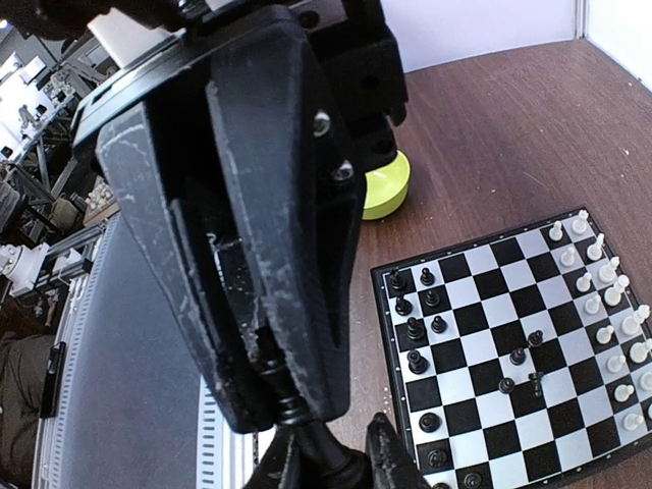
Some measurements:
can u tell if the board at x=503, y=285 is left or right of gripper
right
Would a 0.29 m advance of the TCP along its approach vector fall short of the black pawn at x=418, y=362? Write 1 for yes and 0 for no.
0
Left or right of the gripper: the lime-green plate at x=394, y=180?
right
Q: lateral offset of the black pawn at x=418, y=362 from the end effector's fingertips. (in metres)
right: 0.081 m
how far forward must the claw go to be level with the lime-green plate
(in metres)
0.384 m
